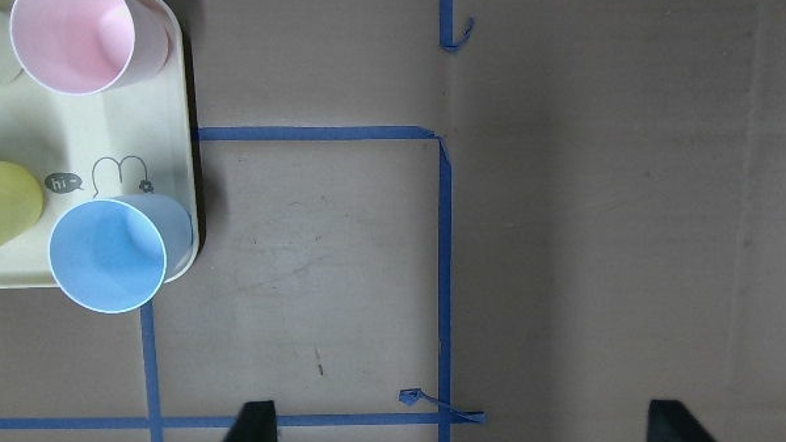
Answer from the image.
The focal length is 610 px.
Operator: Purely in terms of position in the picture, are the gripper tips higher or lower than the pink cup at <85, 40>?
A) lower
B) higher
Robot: A) lower
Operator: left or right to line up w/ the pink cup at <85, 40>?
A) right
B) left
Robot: B) left
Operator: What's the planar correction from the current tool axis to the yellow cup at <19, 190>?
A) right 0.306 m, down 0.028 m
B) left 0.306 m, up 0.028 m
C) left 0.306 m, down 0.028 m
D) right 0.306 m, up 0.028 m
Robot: B) left 0.306 m, up 0.028 m
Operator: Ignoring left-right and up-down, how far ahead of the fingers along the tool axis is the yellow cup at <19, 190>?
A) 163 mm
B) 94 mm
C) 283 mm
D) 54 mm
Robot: C) 283 mm
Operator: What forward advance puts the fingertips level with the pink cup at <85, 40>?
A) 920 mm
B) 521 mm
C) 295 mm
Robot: C) 295 mm
